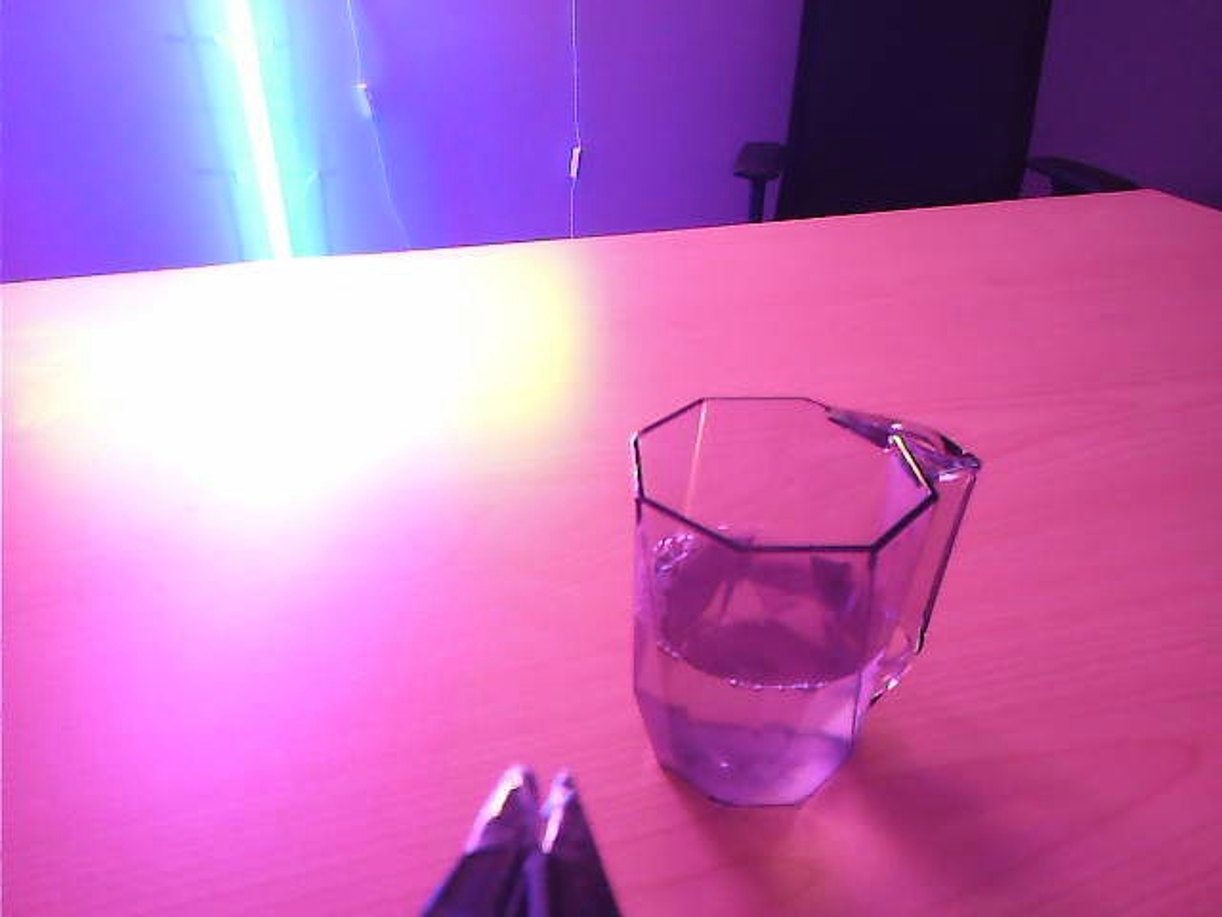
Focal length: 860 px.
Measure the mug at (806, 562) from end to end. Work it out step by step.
Physical span ≈ 11.8 cm
Endpoints: (806, 400), (806, 799)
Apparent span = 799 - 400 = 399 px
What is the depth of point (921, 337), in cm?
56.6
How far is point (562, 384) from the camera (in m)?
0.499
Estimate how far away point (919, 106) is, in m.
1.660
